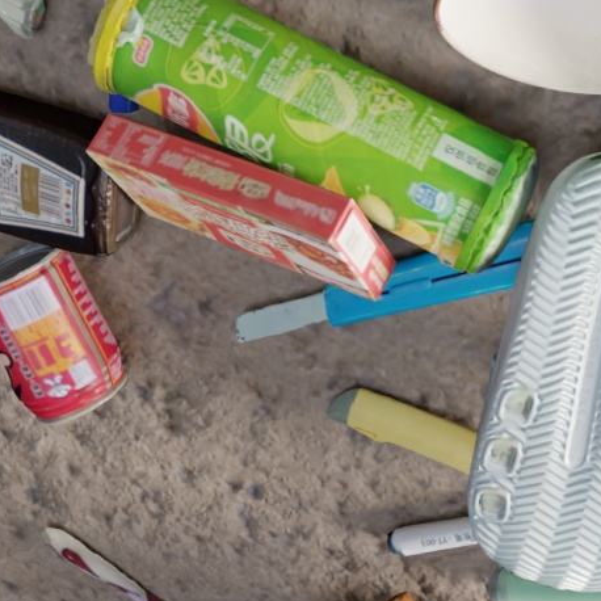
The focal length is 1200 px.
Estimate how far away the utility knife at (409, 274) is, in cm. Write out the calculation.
Edge pixels: (236, 338), (522, 253)
Physical span across the line of sight ~ 16.3 cm
Span in pixels = sqrt((522 - 236)**2 + (338 - 253)**2) = 298 px
Distance from the camera = focal length * physical span / span in pixels = 1200 * 16.3 / 298 = 65.6 cm
